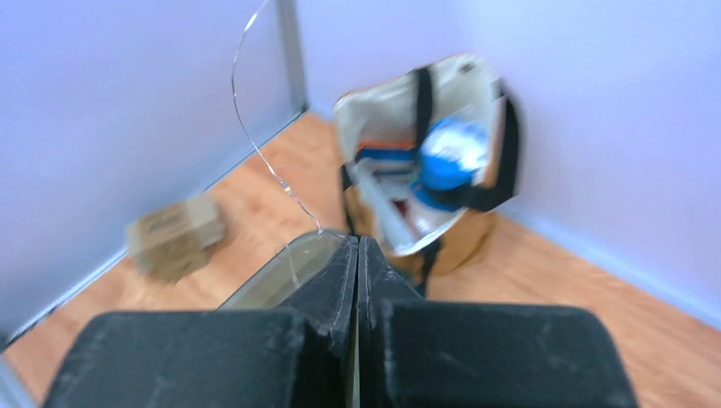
Query: Is distance camera to the spot at <552, 63> smaller than 10 inches?
1. Yes
2. No
Result: 2
Query: What depth would a depth sensor at the camera report for the spot at <685, 31>?
1. 16 inches
2. 11 inches
Result: 1
Query: Say which is nearer to the lens: the spot at <29, 135> or the spot at <290, 217>.
1. the spot at <290, 217>
2. the spot at <29, 135>
Result: 2
Query: What's the range from the camera to the spot at <462, 200>?
1. 34 inches
2. 17 inches
3. 4 inches
4. 9 inches
Result: 2
Query: What depth does the camera see the spot at <416, 248> at?
1. 17 inches
2. 3 inches
3. 8 inches
Result: 1
